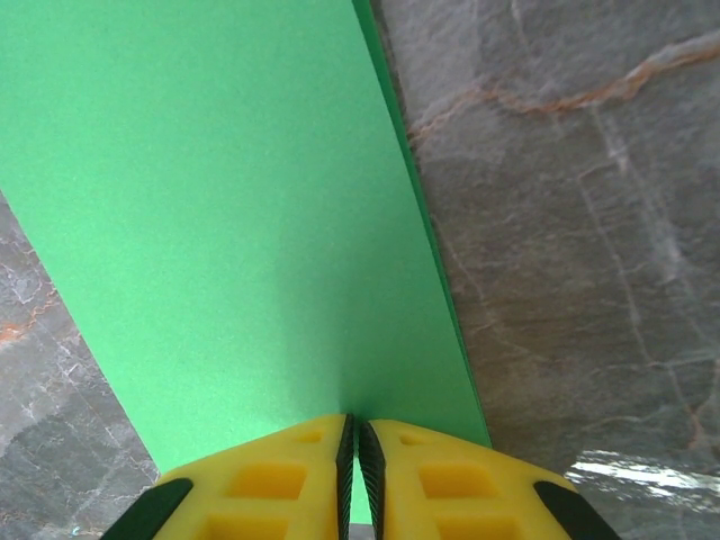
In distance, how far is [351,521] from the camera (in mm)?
103

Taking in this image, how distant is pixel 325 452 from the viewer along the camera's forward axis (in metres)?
0.071

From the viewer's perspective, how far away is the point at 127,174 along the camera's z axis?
0.268 ft

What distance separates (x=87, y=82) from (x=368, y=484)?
0.091 m

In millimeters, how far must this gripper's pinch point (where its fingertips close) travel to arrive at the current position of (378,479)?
20

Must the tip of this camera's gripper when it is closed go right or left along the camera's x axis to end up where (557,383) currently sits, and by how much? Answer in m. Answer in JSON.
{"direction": "right", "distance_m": 0.030}

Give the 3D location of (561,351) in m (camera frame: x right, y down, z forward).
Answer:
(0.030, 0.013, 0.067)

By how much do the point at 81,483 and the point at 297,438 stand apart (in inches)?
5.29

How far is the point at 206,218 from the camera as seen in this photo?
0.079 meters

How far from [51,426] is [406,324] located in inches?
5.74

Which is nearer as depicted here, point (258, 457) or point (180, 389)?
point (258, 457)

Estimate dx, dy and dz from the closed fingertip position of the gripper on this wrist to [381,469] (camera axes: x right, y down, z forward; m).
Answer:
(0.002, -0.002, -0.023)

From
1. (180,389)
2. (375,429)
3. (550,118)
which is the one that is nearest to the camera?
(550,118)

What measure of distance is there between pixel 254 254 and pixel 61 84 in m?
0.046

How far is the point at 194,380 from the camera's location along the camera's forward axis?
101 mm

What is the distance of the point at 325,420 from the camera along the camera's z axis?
8.3cm

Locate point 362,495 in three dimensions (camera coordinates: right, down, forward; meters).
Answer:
(0.000, 0.051, 0.097)

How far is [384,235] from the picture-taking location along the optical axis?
68 mm

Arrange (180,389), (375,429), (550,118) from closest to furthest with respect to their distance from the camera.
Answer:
1. (550,118)
2. (375,429)
3. (180,389)

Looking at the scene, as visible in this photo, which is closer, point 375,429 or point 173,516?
point 173,516

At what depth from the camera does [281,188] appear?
7.1 centimetres

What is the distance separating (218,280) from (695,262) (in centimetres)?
7.6

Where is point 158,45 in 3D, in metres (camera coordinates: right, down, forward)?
(-0.032, -0.035, 0.068)

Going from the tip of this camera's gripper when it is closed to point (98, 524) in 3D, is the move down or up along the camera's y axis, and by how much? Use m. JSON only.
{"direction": "down", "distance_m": 0.067}

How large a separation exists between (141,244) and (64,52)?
3.6 centimetres

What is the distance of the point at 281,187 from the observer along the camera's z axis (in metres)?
0.071
